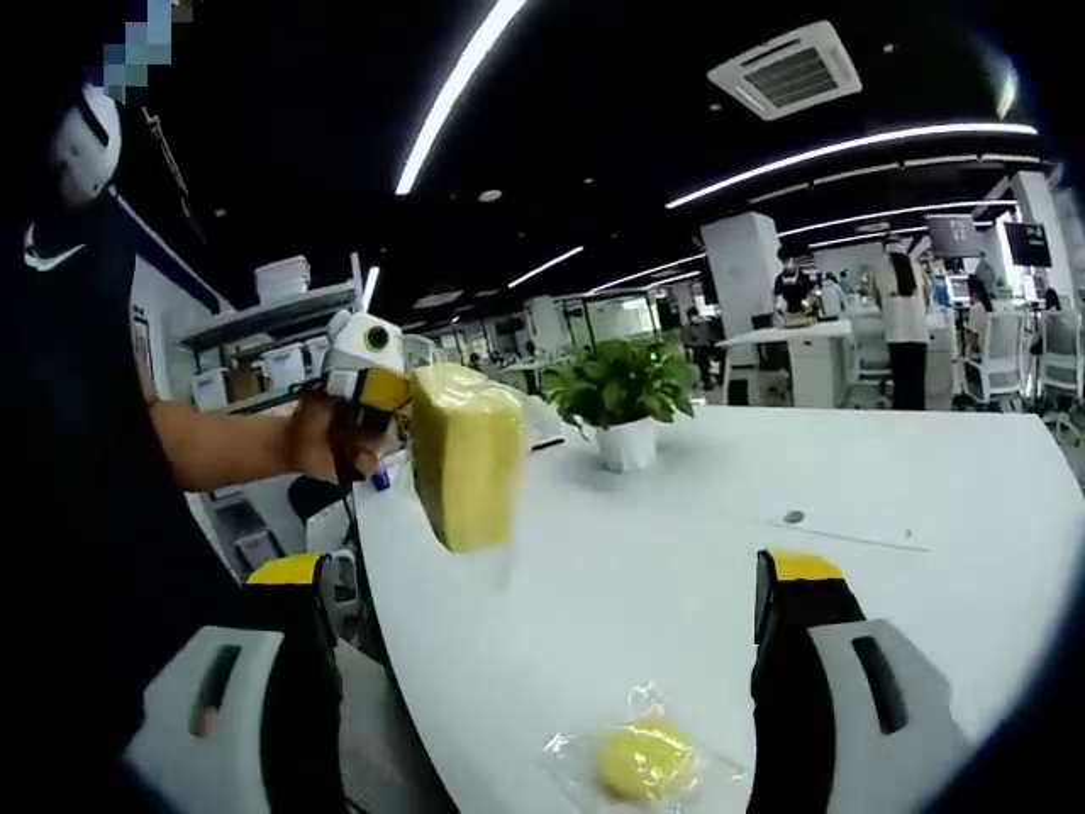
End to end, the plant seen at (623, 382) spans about 35.5 centimeters.
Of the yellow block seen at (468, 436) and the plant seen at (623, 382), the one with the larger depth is the plant.
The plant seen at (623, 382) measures 18.7 centimeters across.
